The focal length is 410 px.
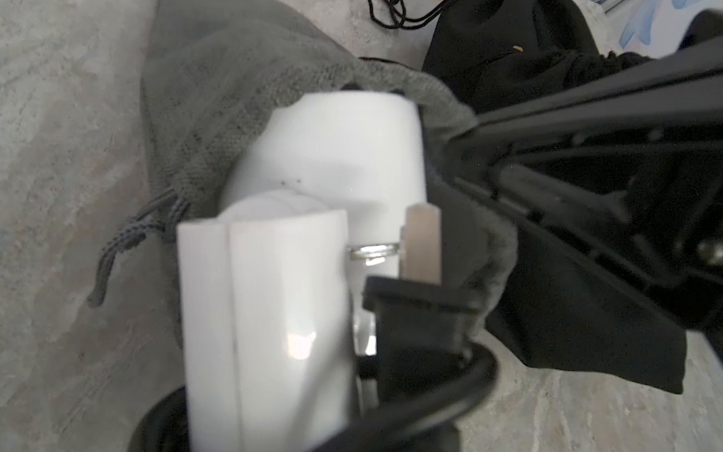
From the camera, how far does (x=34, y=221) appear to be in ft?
0.568

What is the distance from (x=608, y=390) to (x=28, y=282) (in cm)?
43.0

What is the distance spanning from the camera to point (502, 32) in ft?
1.086

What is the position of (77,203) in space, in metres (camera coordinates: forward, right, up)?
(0.186, -0.143, 0.010)

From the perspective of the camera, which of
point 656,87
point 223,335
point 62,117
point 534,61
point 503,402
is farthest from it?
point 503,402

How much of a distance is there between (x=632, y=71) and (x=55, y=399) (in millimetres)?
233

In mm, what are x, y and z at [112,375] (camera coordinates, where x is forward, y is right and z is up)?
(179, -114, -64)

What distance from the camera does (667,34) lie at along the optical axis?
71.1 cm

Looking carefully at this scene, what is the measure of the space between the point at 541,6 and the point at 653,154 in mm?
296

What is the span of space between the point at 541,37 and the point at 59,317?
0.386 m

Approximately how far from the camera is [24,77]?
0.602ft

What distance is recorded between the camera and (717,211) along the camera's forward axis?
0.387ft

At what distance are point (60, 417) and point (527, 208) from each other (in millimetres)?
197

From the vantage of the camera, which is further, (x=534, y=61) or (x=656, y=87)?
(x=534, y=61)

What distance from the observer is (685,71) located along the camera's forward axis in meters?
0.113

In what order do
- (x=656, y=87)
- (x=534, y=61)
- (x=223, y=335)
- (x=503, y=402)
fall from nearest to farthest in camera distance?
1. (x=223, y=335)
2. (x=656, y=87)
3. (x=534, y=61)
4. (x=503, y=402)

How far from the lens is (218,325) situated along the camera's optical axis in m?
0.064

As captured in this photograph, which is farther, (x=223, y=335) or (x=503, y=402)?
(x=503, y=402)

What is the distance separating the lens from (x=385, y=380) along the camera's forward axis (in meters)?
0.072

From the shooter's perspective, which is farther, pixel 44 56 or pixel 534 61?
pixel 534 61

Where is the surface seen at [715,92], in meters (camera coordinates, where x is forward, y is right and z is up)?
(0.108, 0.081, 0.030)

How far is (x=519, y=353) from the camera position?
13.35 inches

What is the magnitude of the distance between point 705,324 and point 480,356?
0.080 meters
